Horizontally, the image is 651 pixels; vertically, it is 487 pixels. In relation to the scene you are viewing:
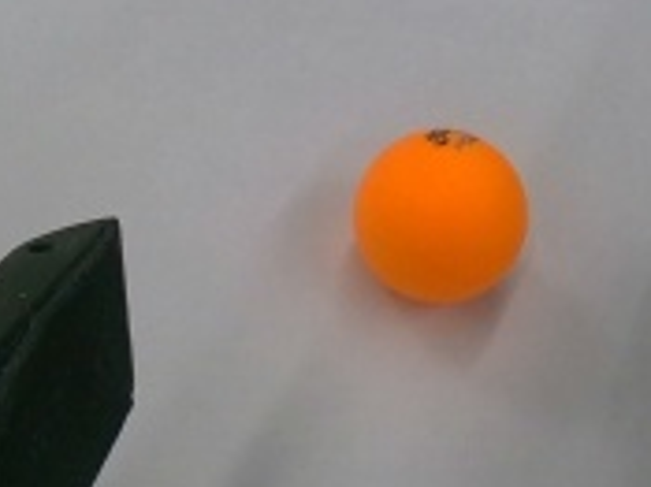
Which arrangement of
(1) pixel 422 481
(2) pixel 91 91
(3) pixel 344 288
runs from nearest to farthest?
1. (1) pixel 422 481
2. (3) pixel 344 288
3. (2) pixel 91 91

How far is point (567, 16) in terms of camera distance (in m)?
0.267

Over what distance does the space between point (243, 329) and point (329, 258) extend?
0.029 meters

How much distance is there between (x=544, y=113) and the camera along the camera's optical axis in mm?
240

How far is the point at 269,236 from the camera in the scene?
201 mm

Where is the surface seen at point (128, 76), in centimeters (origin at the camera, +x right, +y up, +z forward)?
(-5.4, 4.6, 22.3)

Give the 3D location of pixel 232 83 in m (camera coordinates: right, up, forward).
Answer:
(-0.026, 0.045, 0.227)

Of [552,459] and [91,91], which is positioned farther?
[91,91]

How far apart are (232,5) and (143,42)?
31 millimetres

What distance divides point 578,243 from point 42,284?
0.164 meters

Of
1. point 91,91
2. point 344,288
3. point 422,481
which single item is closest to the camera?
point 422,481

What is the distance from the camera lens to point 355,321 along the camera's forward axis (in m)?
0.192

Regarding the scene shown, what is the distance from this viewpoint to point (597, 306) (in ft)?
0.675

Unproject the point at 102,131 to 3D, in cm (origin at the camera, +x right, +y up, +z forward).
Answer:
(-5.7, 2.9, 21.1)

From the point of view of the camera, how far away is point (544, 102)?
24.3 cm

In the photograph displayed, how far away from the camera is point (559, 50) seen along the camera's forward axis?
258mm

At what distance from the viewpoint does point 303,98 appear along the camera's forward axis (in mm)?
229

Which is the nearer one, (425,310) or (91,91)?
(425,310)

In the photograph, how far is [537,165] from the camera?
22.9 centimetres

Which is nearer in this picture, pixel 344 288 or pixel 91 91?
pixel 344 288

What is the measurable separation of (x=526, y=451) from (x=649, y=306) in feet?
0.186

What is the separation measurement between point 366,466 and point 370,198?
0.058 metres

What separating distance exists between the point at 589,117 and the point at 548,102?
0.013 meters
